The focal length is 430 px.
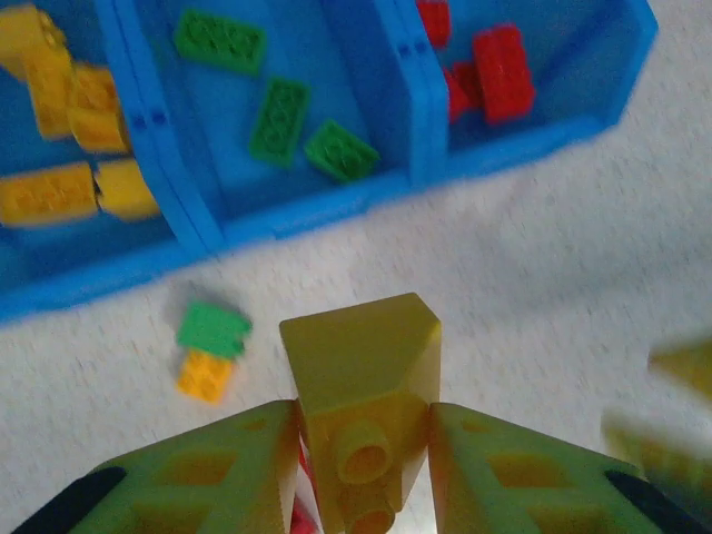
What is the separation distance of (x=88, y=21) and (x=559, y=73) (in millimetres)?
377

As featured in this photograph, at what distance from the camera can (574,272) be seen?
353 mm

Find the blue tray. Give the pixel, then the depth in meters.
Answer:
(322, 211), 0.286 meters

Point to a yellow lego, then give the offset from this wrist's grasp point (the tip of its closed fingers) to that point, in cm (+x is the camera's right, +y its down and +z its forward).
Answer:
[362, 377], offset (0.0, -1.4, -1.3)

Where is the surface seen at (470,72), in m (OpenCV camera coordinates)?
(0.091, -0.155, 0.344)

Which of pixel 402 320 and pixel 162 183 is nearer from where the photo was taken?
pixel 402 320

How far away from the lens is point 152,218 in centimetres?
32.9

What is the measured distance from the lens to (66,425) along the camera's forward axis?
12.05 inches

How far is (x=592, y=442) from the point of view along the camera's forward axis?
0.333m

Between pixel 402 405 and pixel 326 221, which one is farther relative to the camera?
pixel 326 221

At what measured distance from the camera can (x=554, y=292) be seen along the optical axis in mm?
349

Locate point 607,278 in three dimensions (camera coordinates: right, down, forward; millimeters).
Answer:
(208, 10, 355)

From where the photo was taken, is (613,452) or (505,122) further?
(505,122)

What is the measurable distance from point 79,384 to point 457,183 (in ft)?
1.073

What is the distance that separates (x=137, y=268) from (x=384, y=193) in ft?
0.548

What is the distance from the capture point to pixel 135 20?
237 millimetres

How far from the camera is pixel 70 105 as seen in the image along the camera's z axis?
1.017ft

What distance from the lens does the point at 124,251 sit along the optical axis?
32.4cm

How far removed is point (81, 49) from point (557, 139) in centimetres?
37.6
